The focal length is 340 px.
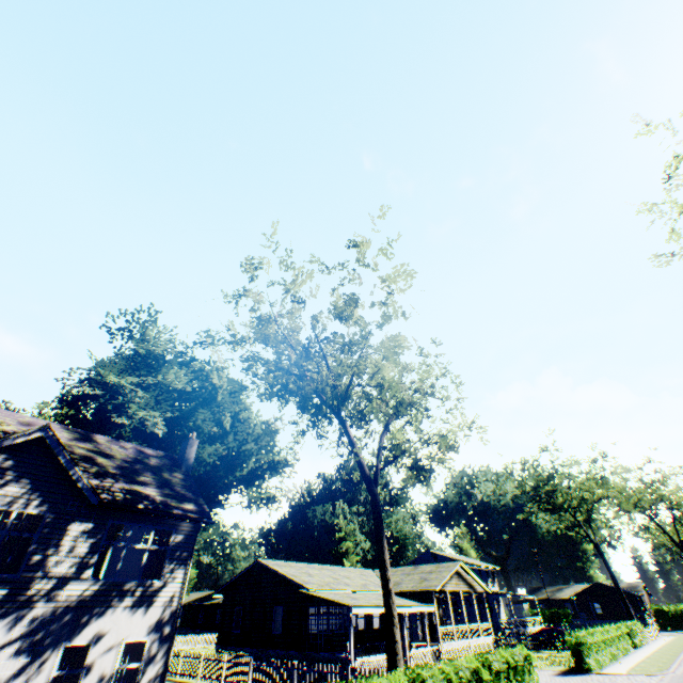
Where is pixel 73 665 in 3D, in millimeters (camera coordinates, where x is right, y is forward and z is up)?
(-9351, 11898, -11285)

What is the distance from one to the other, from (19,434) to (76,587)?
6.02 m

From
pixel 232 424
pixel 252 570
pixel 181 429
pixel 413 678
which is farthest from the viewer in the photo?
pixel 232 424

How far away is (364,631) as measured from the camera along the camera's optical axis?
27562 mm

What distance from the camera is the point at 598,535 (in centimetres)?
4825

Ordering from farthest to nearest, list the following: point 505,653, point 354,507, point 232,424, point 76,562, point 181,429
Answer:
1. point 354,507
2. point 232,424
3. point 181,429
4. point 505,653
5. point 76,562

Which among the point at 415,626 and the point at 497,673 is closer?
the point at 497,673

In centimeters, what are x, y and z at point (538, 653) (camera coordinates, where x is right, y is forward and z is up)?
(1708, 2962, -2708)

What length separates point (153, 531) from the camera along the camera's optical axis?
1515cm

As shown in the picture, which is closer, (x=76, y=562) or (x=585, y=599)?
(x=76, y=562)

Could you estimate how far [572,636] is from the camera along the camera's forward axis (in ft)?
73.1

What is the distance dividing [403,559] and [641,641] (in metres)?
38.3

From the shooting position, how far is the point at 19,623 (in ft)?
36.9

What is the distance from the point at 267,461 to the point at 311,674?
1638 inches

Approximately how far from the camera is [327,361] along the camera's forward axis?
21.8 meters

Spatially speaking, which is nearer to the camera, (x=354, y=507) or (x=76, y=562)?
(x=76, y=562)

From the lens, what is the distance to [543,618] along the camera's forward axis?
61.0 m

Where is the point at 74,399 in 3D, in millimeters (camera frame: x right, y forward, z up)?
(-29527, 37719, -6424)

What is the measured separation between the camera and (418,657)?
26.9 m

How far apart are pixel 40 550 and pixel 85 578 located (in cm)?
198

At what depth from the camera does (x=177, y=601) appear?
1476 centimetres

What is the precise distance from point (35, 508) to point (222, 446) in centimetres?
3937

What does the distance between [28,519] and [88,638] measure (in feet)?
15.8
